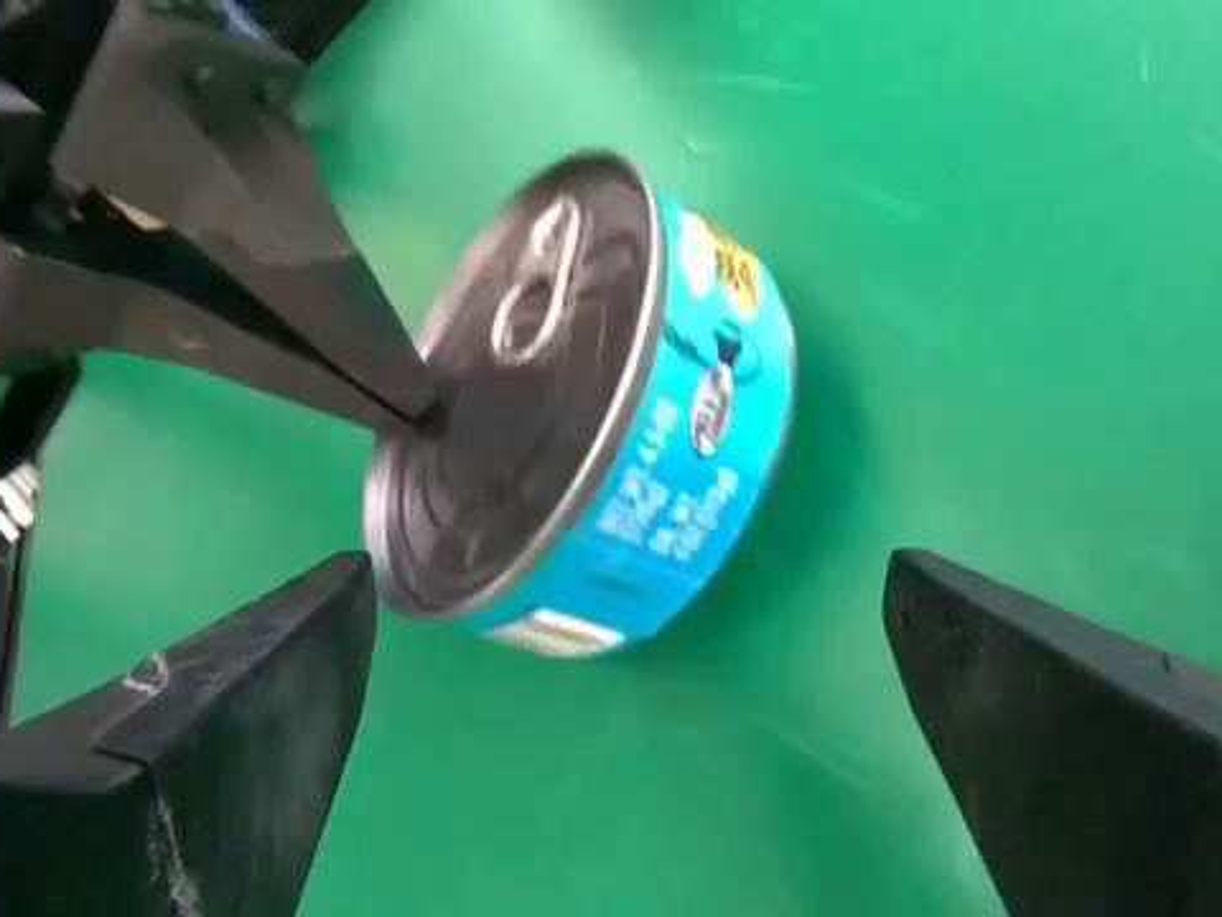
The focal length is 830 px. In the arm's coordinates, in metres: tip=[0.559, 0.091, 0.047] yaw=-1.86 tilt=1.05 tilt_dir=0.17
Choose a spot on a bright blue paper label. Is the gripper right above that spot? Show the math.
Bright blue paper label: at (678, 464)
Where the gripper would land: (791, 665)
Error right in the picture ≈ -0.001 m
Error up in the picture ≈ 0.024 m
Picture right, in the arm's axes = (cos(yaw), sin(yaw)) = (cos(-1.86), sin(-1.86)) = (-0.285, -0.958)
Picture up, in the arm's axes = (-sin(yaw), cos(yaw)) = (0.958, -0.285)
Move = error right · picture right + error up · picture up = -0.001 · (-0.285, -0.958) + 0.024 · (0.958, -0.285) = (0.023, -0.006) m
Goal = tip + move = (0.559, 0.091) + (0.023, -0.006) = (0.582, 0.085) m
Length of the move = √(0.023² + (-0.006)²) = 0.024 m
Lined up (within 0.02 m)? 0.024 ≥ 0.02, so no
